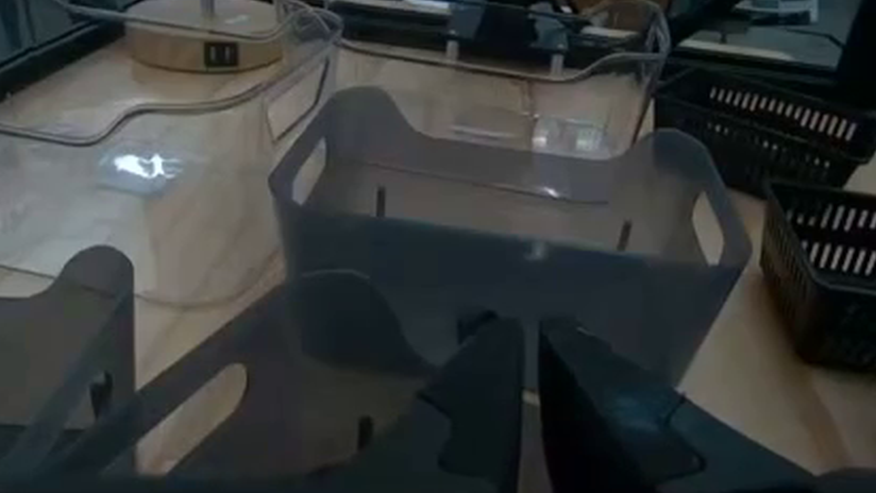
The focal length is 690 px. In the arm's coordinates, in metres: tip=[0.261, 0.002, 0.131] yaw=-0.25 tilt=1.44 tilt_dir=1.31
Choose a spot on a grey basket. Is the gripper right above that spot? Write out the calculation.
Grey basket: at (494, 247)
Spot straight below the gripper: below the image
Gap right in the image ~ 0.003 m
Gap up in the image ~ 0.148 m
Image right, in the arm's axes = (cos(yaw), sin(yaw)) = (cos(-0.25), sin(-0.25)) = (0.969, -0.247)
Image up, in the arm's axes = (-sin(yaw), cos(yaw)) = (0.247, 0.969)
Move = gap right * image right + gap up * image up = 0.003 * (0.969, -0.247) + 0.148 * (0.247, 0.969) = (0.039, 0.143) m
Target = tip + move = (0.261, 0.002) + (0.039, 0.143) = (0.300, 0.145) m
Length of the move = sqrt(0.039**2 + 0.143**2) = 0.148 m
Lined up (within 0.02 m)? 0.148 >= 0.02, so no
